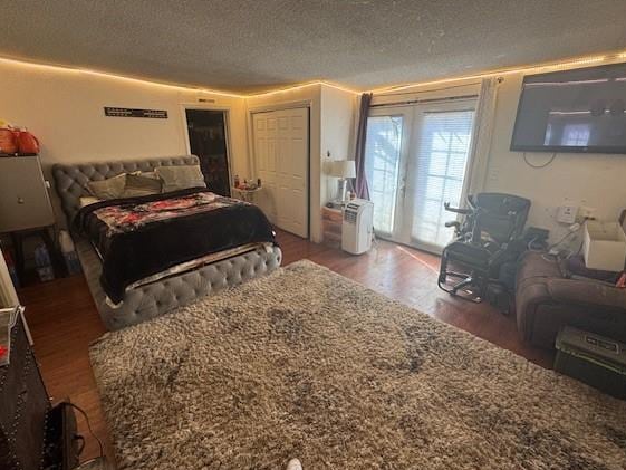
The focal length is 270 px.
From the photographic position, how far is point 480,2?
58.8 inches

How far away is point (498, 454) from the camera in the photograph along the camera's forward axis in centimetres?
142

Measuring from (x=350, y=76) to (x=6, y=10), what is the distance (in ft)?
9.40

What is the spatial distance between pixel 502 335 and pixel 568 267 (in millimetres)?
783

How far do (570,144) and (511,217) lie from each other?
815 mm

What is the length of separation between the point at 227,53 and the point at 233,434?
2812 millimetres

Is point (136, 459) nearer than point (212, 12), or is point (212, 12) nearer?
point (136, 459)

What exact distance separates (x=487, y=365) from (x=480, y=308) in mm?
876

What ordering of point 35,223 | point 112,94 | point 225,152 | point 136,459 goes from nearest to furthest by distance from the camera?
point 136,459, point 35,223, point 112,94, point 225,152

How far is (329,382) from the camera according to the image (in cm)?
178

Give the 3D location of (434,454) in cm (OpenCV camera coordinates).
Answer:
(59, 107, 141)

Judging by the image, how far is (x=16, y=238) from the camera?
9.26 feet

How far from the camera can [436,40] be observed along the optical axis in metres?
2.04

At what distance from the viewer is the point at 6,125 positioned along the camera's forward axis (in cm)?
259

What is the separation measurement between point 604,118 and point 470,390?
8.70 ft

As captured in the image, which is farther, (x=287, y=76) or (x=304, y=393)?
(x=287, y=76)

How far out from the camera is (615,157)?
252 cm

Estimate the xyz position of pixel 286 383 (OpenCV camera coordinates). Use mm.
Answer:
(-175, 928, 1757)

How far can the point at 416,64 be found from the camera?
8.60ft

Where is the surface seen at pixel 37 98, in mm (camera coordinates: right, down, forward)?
(-3088, -1529, 2865)

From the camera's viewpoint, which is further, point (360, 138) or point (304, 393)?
point (360, 138)

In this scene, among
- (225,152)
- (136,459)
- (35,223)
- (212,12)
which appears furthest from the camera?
(225,152)

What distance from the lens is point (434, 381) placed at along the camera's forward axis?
1.82 m
